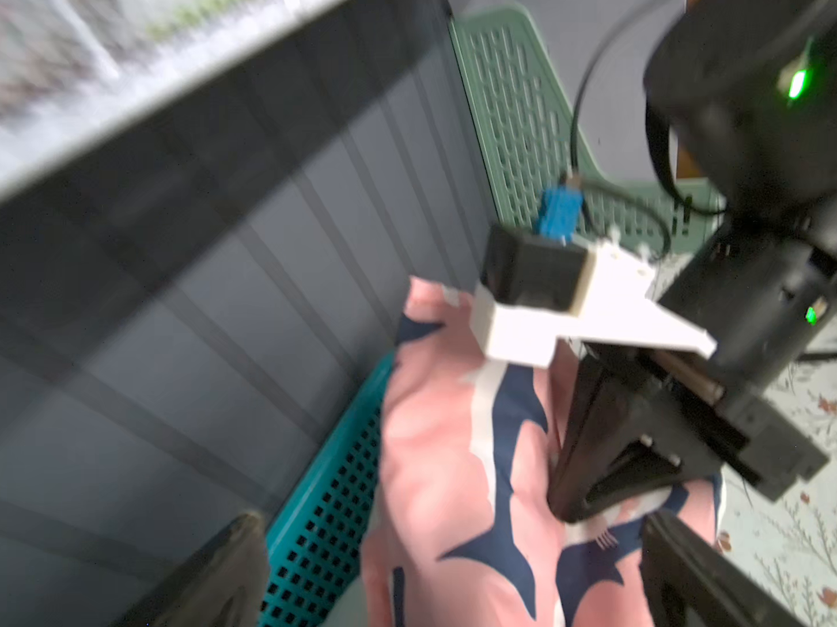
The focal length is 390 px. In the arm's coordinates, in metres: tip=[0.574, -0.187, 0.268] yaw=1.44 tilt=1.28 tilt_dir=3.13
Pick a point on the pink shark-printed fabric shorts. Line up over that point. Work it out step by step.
Pink shark-printed fabric shorts: pixel (485, 580)
Spot straight below the gripper: (549, 618)
Offset right in the picture ≈ -0.018 m
Offset up in the picture ≈ 0.009 m
Picture right, in the arm's axes = (cos(yaw), sin(yaw)) = (cos(1.44), sin(1.44)) = (0.130, 0.991)
Picture up, in the arm's axes = (-sin(yaw), cos(yaw)) = (-0.991, 0.130)
Move = offset right × picture right + offset up × picture up = -0.018 × (0.130, 0.991) + 0.009 × (-0.991, 0.130) = (-0.011, -0.017) m
Target = tip + move = (0.574, -0.187) + (-0.011, -0.017) = (0.563, -0.204) m
Length of the move = √((-0.011)² + (-0.017)²) = 0.02025 m
Already lined up (within 0.02 m)? 0.02025 ≥ 0.02, so no
